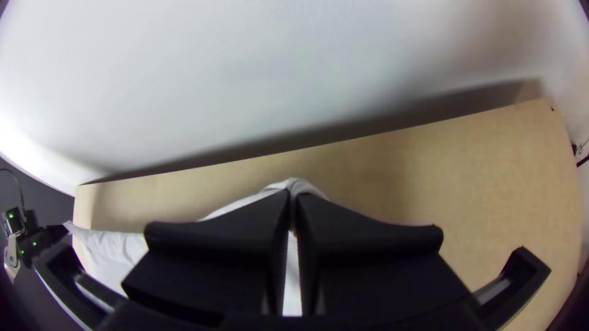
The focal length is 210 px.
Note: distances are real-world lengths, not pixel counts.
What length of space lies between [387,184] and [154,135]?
0.263 metres

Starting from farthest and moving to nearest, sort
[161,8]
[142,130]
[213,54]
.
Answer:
[142,130] → [213,54] → [161,8]

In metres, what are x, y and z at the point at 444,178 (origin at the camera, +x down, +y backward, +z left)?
(0.034, -0.147, -0.132)

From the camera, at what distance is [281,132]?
0.242m

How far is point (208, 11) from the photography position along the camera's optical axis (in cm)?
10.5

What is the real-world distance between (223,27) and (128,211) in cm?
33.7

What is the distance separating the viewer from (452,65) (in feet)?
0.506

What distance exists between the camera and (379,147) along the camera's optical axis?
180mm

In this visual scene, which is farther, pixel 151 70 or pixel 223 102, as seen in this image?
pixel 223 102

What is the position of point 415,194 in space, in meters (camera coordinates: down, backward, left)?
(0.046, -0.153, -0.103)

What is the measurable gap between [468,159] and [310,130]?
0.573 ft

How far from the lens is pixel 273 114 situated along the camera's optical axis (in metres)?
0.212

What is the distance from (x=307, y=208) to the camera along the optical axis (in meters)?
0.071

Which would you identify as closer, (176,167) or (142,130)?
(142,130)

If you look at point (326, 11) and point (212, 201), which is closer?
point (326, 11)

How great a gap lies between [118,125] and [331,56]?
0.829ft

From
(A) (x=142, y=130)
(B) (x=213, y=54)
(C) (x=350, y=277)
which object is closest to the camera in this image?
(C) (x=350, y=277)

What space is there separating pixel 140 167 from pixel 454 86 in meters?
0.484

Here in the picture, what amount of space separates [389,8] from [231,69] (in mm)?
125

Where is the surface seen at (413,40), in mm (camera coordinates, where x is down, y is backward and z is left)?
(-79, -134, -96)

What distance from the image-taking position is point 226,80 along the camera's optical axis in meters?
0.163

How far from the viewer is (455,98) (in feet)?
0.650

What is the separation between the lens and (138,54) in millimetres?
120
